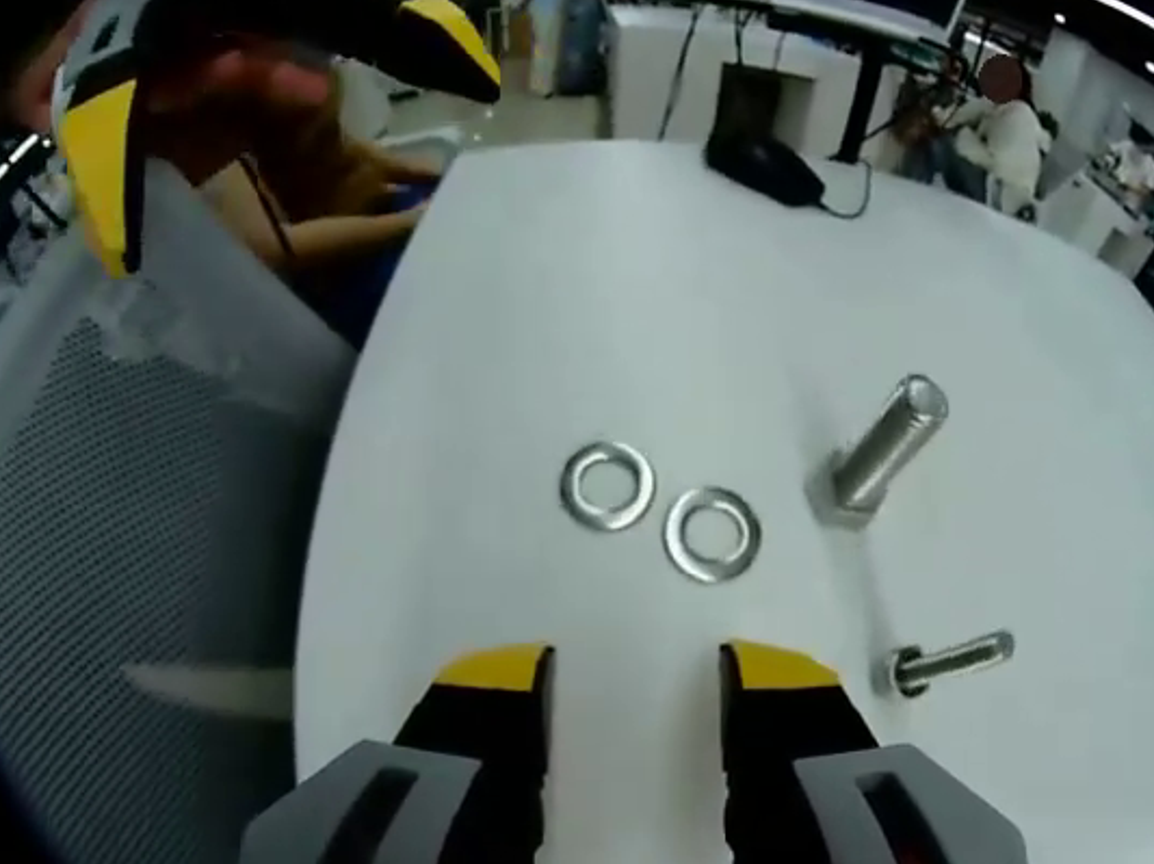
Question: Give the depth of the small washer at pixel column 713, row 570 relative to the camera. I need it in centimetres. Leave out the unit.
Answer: 15.7

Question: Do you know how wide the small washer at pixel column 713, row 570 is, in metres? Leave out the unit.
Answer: 0.037

